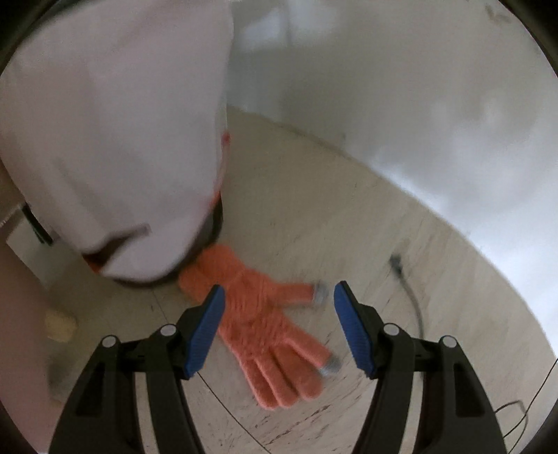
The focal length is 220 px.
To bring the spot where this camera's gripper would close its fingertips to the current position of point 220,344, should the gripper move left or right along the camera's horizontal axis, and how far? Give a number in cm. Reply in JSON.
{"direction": "left", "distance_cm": 6.3}

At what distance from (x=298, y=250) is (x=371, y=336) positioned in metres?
0.212

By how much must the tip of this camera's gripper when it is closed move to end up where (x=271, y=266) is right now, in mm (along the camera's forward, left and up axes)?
(137, 10, -2)

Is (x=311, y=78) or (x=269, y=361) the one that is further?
(x=311, y=78)

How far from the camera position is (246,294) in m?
0.218

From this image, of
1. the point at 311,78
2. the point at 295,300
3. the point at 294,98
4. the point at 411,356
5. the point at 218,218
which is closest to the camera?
the point at 411,356

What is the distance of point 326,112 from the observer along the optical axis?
421mm

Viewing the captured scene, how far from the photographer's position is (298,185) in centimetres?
37.1

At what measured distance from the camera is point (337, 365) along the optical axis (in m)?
0.177

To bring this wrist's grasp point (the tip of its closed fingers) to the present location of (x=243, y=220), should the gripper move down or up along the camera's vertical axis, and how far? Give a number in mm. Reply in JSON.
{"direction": "up", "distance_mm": 60}

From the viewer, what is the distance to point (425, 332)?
206mm

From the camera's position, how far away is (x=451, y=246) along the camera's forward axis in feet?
0.968

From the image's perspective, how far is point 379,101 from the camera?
312 millimetres

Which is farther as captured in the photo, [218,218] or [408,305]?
[218,218]

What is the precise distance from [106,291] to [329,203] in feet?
1.229

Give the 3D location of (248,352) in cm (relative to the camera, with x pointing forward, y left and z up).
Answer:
(18.5, 2.9, -11.3)

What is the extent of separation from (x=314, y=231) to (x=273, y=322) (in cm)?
14.8

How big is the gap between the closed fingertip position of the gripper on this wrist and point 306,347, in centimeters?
9.4

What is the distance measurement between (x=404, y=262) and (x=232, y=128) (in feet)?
1.753

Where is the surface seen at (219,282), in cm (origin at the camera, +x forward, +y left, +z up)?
(22.2, 6.4, -5.0)

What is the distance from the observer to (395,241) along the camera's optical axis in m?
0.298

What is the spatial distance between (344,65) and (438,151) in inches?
9.68

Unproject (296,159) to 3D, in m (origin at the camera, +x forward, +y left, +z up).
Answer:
(0.428, -0.038, 0.158)

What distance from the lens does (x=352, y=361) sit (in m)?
0.193

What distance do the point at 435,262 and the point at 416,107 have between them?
263 millimetres

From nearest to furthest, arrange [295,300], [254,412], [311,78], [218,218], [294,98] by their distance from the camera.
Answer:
[254,412] → [295,300] → [218,218] → [311,78] → [294,98]

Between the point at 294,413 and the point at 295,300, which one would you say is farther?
the point at 295,300
